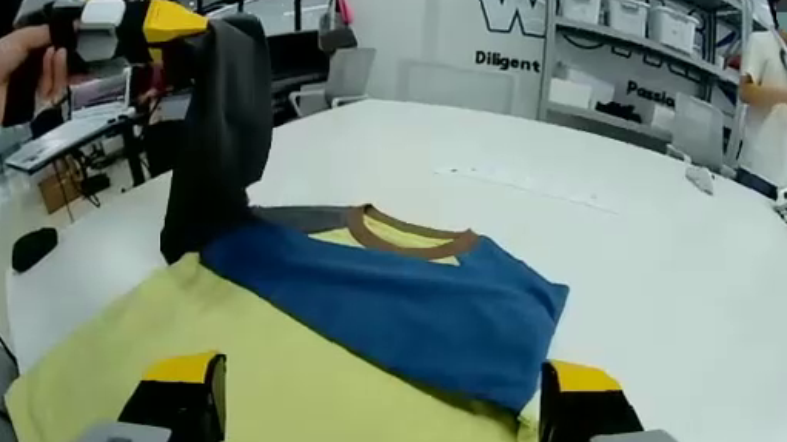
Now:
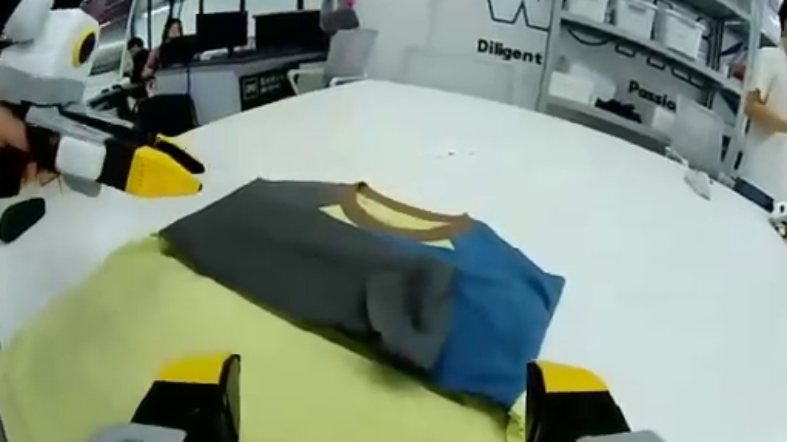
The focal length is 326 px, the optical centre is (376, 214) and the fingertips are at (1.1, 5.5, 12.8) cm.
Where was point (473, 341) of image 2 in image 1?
[482, 350]
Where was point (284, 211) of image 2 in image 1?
[293, 236]
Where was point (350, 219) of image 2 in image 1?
[358, 241]
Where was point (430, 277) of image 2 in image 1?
[438, 292]
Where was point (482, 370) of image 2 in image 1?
[492, 377]
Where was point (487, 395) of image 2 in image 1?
[496, 401]
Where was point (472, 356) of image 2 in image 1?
[481, 364]
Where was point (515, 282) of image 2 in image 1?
[520, 293]
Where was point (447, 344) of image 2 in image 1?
[457, 353]
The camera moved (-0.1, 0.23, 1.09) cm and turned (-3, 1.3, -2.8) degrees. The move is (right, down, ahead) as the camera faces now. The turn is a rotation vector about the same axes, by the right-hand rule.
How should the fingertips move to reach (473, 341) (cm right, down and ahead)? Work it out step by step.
Match in image 1: (482, 350)
Lens distortion: too large to triangulate
Depth ~ 18.8 cm
Right of the camera ~ 6.1 cm
Down from the camera ~ 8.0 cm
From the fingertips = (right, down, depth) - fingertips = (6.1, 8.0, 18.8) - (1.1, 5.5, 12.8) = (5.0, 2.5, 6.0) cm
Would the fingertips close on that exact spot? no
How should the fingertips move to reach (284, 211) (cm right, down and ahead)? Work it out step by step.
Match in image 1: (293, 236)
Lens distortion: small
Corrected for the turn = (293, 236) rotated by (3, -1.3, 2.8) degrees = (285, 215)
Parallax in y = 215 - 211 = 4 px, too small to triangulate
Depth ~ 31.3 cm
Right of the camera ~ -9.1 cm
Down from the camera ~ -0.2 cm
From the fingertips = (right, down, depth) - fingertips = (-9.1, -0.2, 31.3) - (1.1, 5.5, 12.8) = (-10.2, -5.7, 18.5) cm
Would the fingertips close on that exact spot? no
